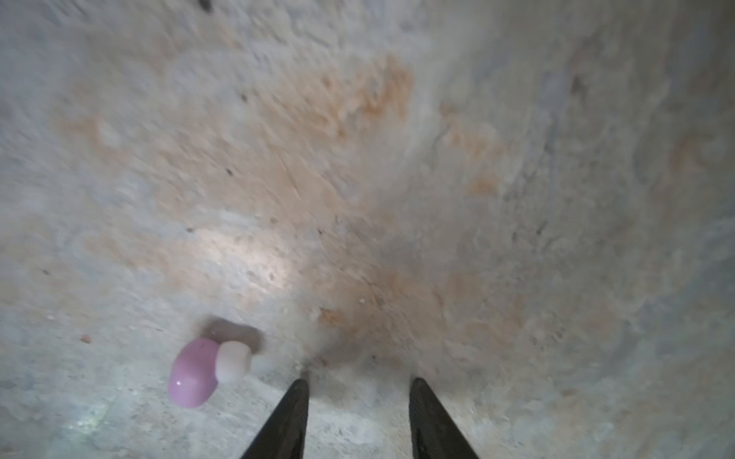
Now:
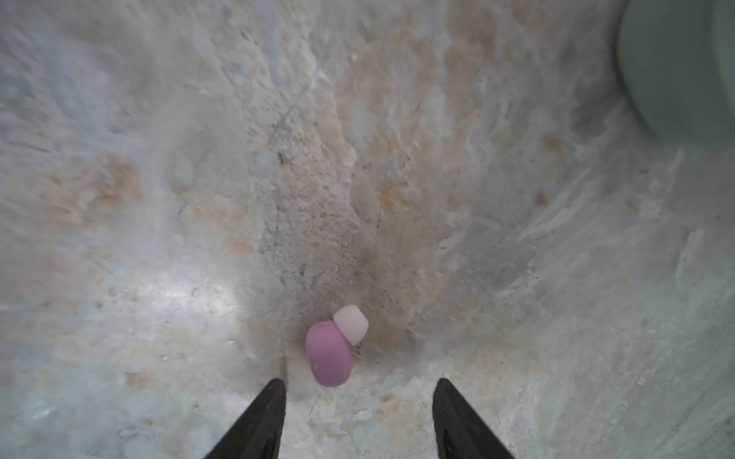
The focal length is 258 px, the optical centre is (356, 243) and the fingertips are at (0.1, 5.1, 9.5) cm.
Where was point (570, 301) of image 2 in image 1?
out of view
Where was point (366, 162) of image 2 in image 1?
[675, 103]
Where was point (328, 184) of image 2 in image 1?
[616, 125]
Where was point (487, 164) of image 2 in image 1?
out of view
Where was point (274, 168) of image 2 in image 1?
[562, 96]
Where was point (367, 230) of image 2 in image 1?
[636, 192]
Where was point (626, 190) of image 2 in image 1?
out of view
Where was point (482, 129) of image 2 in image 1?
out of view
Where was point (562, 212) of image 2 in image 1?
out of view
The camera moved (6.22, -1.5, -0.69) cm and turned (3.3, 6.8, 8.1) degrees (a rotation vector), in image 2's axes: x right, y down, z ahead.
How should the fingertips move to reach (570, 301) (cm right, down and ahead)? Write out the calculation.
In image 1: out of view, so can't triangulate
Estimated depth ≈ 10.9 cm
Right of the camera ≈ 9.1 cm
Down from the camera ≈ 2.3 cm
Offset = (right, down, depth) - fingertips = (9.1, 2.3, 10.9) - (0.1, 5.1, 9.5) = (9.0, -2.8, 1.4) cm
Between the fingers? no
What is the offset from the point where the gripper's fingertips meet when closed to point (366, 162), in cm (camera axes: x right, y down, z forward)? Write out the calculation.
In image 1: (675, 103)
Lens distortion: small
Corrected for the turn = (675, 103) rotated by (-3.3, -6.8, -8.1) degrees = (582, 102)
Shift in x = 582 - 366 = 216 px
Pixels from centre = 582 - 356 = 226 px
Depth = (focal length * move right - pixels from centre * move ahead) / shift = (258 * 6.22 - 226 * (-0.69)) / 216 = (1604.76 - (-155.94)) / 216 = 1760.7 / 216 = 8.2 cm
Right of the camera ≈ 0.3 cm
Down from the camera ≈ -2.4 cm
Offset = (right, down, depth) - fingertips = (0.3, -2.4, 8.2) - (0.1, 5.1, 9.5) = (0.2, -7.5, -1.3) cm
Between the fingers? no
